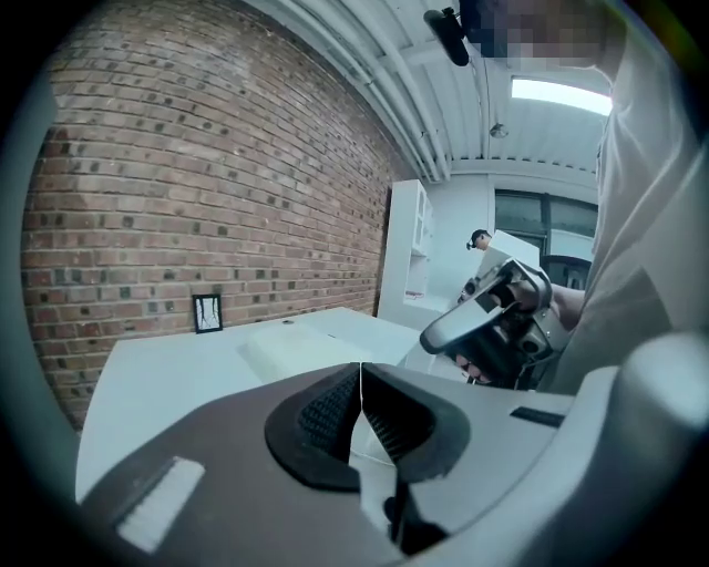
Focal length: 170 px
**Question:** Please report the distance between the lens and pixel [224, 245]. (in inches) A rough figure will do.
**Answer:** 23 in

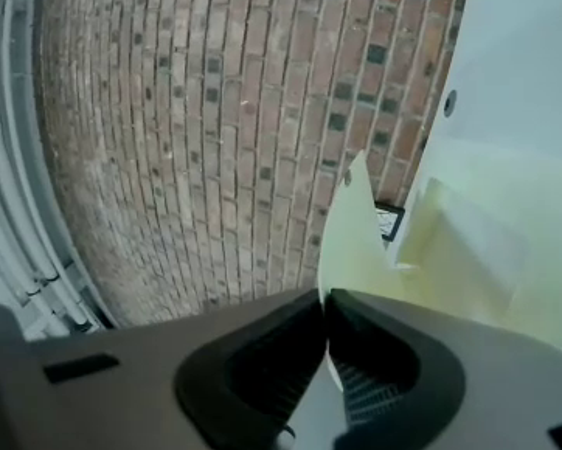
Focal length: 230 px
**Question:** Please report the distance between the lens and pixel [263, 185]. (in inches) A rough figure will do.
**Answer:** 27 in

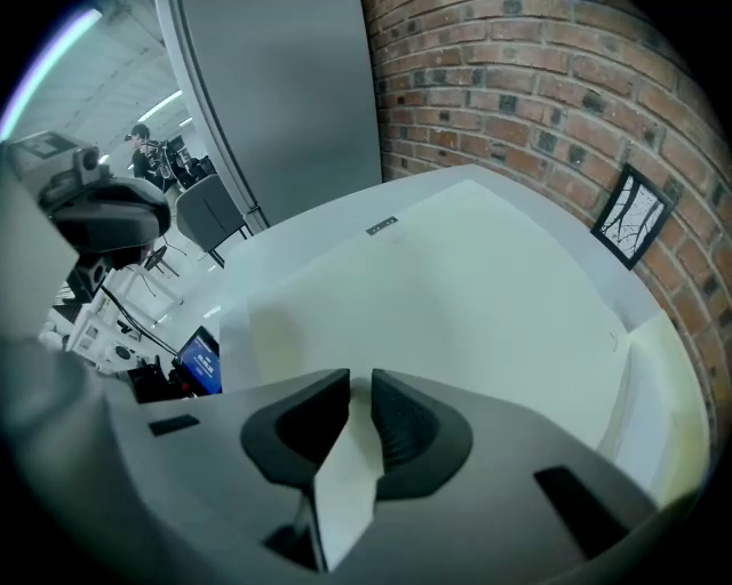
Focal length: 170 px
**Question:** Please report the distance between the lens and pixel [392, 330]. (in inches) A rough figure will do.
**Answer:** 6 in

